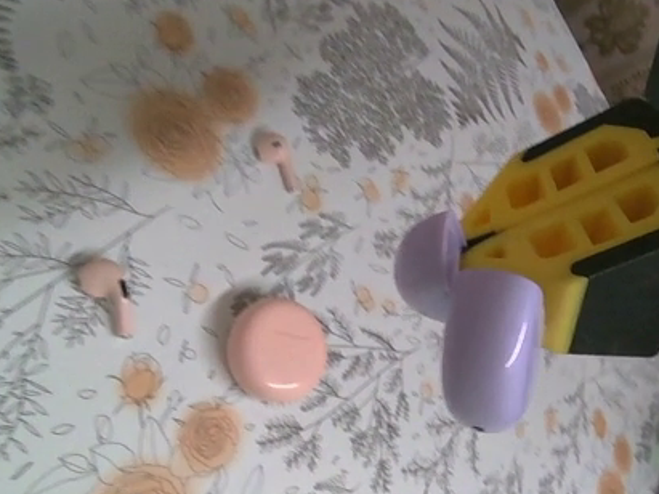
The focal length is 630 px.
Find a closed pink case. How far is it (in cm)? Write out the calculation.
Position in the image: (276, 348)
Opposite edges: (229, 334), (326, 366)
Span in pixels = sqrt((326 - 229)**2 + (366 - 334)**2) = 102 px
Actual span ~ 4.9 cm
Distance from the camera = focal length * actual span / span in pixels = 630 * 4.9 / 102 = 30.3 cm
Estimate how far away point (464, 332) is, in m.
0.140
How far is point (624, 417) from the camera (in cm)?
52.6
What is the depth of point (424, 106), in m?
0.437
